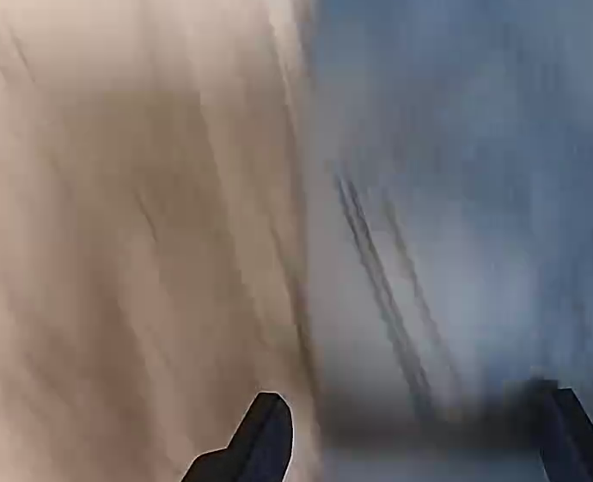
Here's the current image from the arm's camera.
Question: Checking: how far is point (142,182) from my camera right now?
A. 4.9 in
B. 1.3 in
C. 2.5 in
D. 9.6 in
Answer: A. 4.9 in

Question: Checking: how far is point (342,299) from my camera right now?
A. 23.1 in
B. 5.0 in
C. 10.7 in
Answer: B. 5.0 in

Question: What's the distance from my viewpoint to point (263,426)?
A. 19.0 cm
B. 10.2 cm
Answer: B. 10.2 cm

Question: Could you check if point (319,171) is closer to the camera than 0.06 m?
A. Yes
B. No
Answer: B. No

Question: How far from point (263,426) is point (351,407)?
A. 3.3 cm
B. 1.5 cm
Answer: A. 3.3 cm

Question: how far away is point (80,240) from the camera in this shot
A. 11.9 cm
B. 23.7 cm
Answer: A. 11.9 cm

